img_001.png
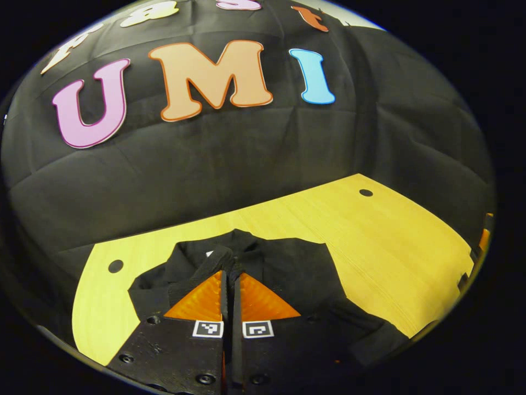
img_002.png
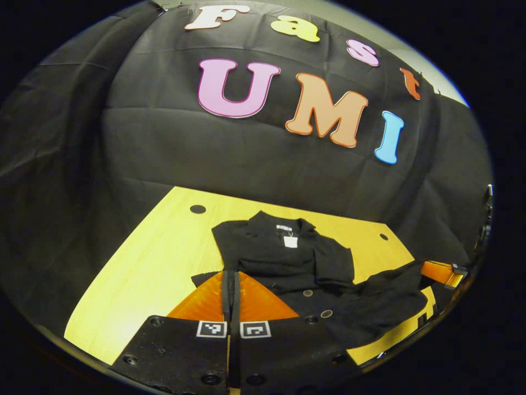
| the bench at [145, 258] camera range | 27.9 cm |
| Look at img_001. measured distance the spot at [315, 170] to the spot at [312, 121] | 20.1 cm |
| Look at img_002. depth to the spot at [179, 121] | 55.2 cm |
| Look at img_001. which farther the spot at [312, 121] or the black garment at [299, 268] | the spot at [312, 121] |
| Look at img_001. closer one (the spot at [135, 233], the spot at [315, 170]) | the spot at [135, 233] |
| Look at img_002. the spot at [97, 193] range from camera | 49.6 cm |
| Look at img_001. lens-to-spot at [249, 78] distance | 38.0 cm |
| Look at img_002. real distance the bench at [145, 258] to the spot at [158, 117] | 58.9 cm |
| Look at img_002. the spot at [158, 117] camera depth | 52.4 cm |
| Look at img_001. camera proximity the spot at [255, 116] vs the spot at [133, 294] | the spot at [133, 294] |
